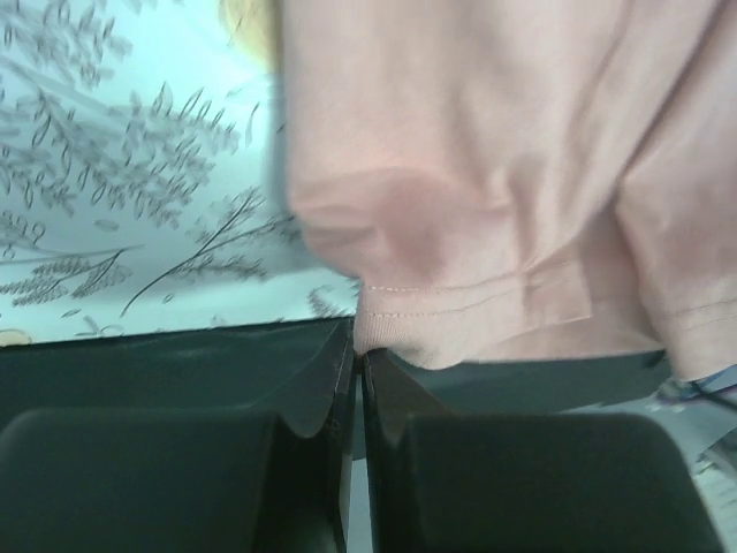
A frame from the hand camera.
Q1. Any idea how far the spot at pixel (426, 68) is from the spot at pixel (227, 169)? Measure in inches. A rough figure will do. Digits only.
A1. 3

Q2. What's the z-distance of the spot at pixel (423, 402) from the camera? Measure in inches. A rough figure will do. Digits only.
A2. 3

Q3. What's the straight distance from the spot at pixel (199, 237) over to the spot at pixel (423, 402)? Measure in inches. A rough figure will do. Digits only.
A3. 4

